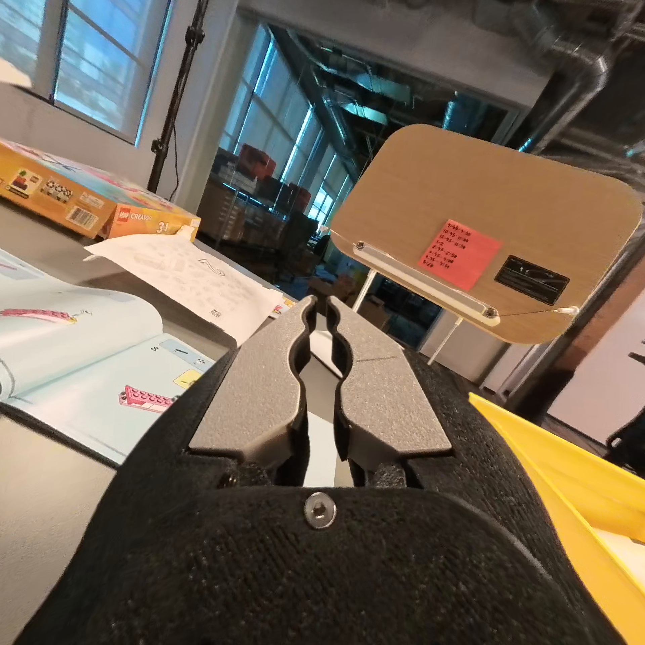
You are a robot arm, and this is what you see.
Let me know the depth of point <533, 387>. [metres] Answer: 2.390m from the camera.
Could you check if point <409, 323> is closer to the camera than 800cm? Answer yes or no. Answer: yes
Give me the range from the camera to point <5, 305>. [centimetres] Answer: I'd say 19.4cm.
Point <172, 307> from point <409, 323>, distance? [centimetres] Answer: ~430.7cm
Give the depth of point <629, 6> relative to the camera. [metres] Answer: About 1.646m.
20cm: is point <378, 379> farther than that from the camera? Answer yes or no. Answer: no
